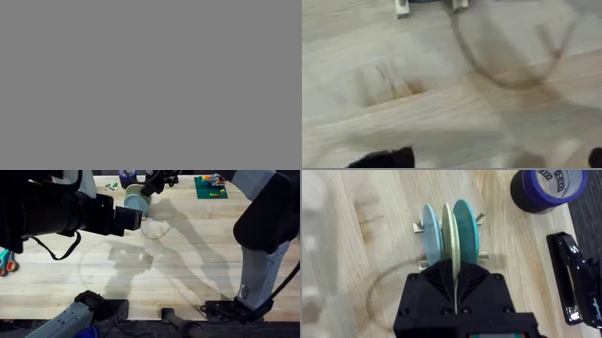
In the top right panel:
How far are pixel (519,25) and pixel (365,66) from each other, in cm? 19.0 cm
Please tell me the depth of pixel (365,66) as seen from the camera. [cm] 45.4 cm
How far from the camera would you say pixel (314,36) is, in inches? 17.9 in
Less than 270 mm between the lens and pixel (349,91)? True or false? False
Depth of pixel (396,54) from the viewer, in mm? 461 mm
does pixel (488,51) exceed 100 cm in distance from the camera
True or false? False
